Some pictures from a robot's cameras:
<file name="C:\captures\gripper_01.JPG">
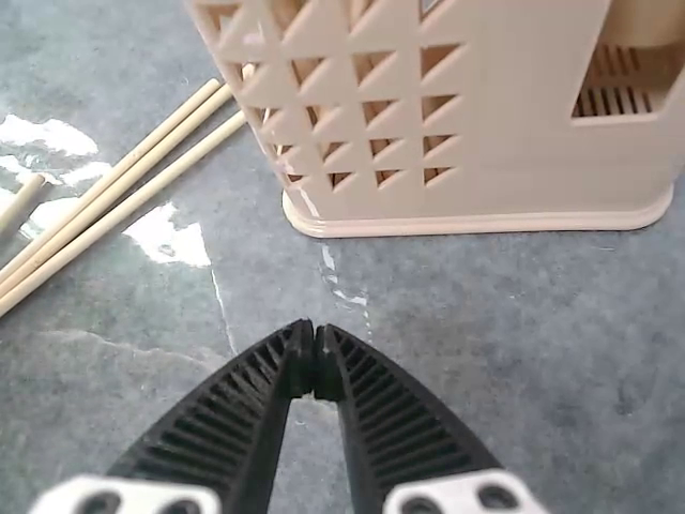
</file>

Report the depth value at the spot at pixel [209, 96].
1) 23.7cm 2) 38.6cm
1

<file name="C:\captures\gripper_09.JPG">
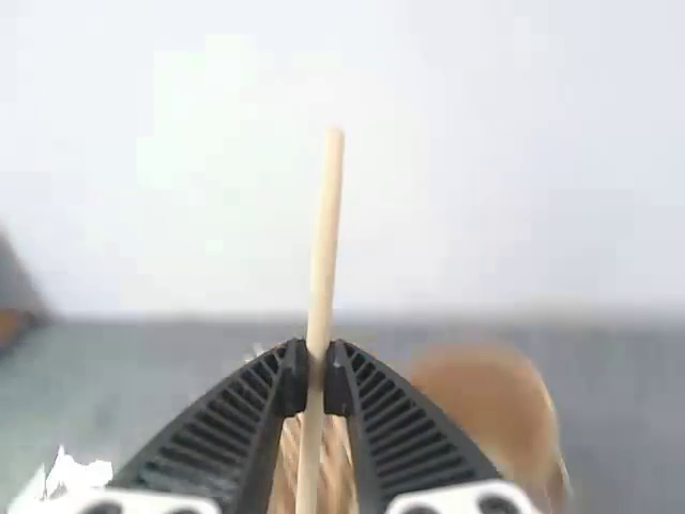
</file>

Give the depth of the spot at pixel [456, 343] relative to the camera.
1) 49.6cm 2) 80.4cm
1

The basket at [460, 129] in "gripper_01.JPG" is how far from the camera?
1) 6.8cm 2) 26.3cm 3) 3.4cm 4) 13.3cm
4

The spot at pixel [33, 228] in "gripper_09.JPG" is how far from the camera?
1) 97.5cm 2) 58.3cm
2

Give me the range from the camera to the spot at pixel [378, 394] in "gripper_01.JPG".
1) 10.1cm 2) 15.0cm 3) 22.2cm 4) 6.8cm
1

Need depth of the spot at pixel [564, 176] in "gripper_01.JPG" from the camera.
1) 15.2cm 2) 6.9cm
1

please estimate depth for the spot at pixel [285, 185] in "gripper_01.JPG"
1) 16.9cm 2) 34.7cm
1

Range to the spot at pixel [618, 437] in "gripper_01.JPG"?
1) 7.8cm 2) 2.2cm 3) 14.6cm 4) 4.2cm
3

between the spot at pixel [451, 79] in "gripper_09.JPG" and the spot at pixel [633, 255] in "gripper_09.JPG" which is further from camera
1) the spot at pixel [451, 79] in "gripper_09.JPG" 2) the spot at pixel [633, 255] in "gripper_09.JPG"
2

